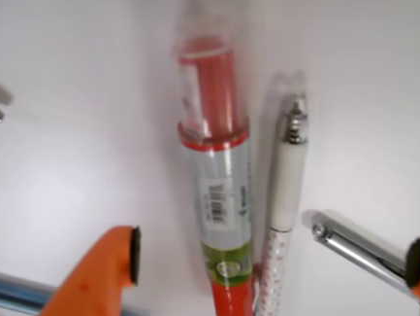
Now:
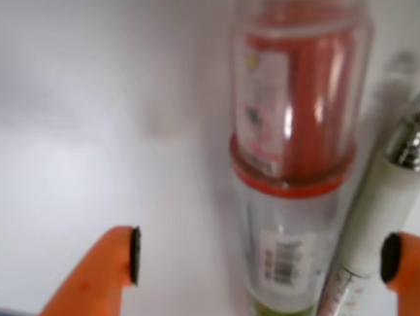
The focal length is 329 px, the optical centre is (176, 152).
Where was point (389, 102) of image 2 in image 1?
[278, 103]
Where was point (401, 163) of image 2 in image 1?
[290, 142]
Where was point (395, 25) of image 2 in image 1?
[272, 55]
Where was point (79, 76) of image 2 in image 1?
[85, 86]
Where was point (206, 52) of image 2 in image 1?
[163, 71]
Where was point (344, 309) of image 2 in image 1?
[276, 264]
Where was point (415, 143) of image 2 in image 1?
[295, 128]
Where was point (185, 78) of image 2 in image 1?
[151, 87]
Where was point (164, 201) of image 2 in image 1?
[140, 177]
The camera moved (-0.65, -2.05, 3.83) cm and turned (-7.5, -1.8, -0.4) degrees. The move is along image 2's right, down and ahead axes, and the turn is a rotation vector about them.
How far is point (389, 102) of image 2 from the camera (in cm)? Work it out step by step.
In image 1: (278, 103)
Lens distortion: small
Without the rotation = (278, 103) rotated by (7.5, 1.8, 0.4) degrees = (293, 58)
Parallax in x = 293 − 389 = -96 px
Pixels from centre = 293 − 176 = 117 px
Depth = (focal length × move right − pixels from centre × move ahead) ÷ parallax = (329 × (-0.65) − 117 × 3.83) ÷ (-96) = (-213.85 − 448.11) ÷ (-96) = -661.96 ÷ (-96) = 6.9 cm
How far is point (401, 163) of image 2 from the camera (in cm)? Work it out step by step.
In image 1: (290, 142)
Lens distortion: small
Without the rotation = (290, 142) rotated by (7.5, 1.8, 0.4) degrees = (303, 99)
Parallax in x = 303 − 401 = -98 px
Pixels from centre = 303 − 176 = 127 px
Depth = (focal length × move right − pixels from centre × move ahead) ÷ parallax = (329 × (-0.65) − 127 × 3.83) ÷ (-98) = (-213.85 − 486.41) ÷ (-98) = -700.26 ÷ (-98) = 7.1 cm
